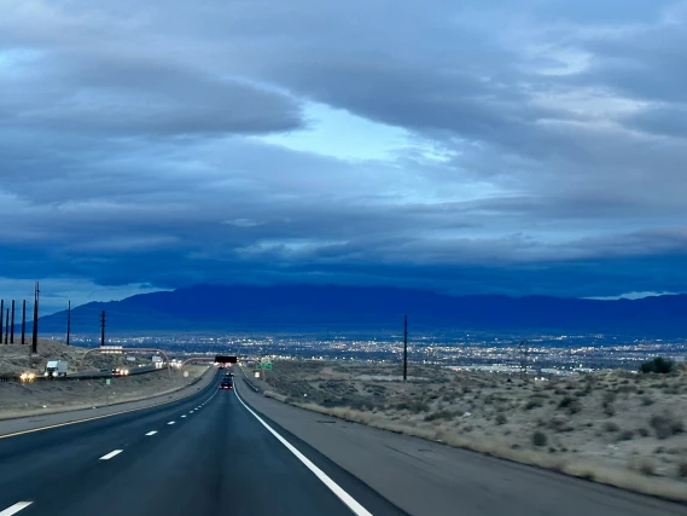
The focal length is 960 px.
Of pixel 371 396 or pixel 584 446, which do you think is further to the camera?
pixel 371 396

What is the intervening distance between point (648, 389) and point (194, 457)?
2053cm

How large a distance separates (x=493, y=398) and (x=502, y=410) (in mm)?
6723

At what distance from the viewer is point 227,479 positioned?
54.2 ft

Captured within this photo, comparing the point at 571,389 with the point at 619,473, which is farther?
the point at 571,389

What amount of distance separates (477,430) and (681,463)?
46.5 ft

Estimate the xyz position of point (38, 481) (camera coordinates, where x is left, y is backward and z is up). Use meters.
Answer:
(4.89, -15.60, -3.58)

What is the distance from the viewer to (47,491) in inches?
564

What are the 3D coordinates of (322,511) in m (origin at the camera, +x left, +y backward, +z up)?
(0.26, -12.50, -3.29)

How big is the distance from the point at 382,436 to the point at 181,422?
1306cm

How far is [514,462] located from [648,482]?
483 cm

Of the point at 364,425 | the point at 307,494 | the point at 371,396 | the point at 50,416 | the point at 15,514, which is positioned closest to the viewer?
the point at 15,514

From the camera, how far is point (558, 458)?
19.2m

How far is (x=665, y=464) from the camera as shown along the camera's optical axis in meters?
18.7

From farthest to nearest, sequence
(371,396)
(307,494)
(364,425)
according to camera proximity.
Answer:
(371,396)
(364,425)
(307,494)

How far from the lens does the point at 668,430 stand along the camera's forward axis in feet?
79.1

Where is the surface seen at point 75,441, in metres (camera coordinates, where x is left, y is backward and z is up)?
(6.93, -25.16, -4.75)

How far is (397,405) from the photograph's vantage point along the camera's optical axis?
50446 mm

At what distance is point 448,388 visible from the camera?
2446 inches

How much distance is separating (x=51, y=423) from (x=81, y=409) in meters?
18.2

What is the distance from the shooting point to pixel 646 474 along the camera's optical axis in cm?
1660

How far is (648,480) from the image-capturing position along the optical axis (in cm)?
1479

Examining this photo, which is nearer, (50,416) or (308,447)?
(308,447)
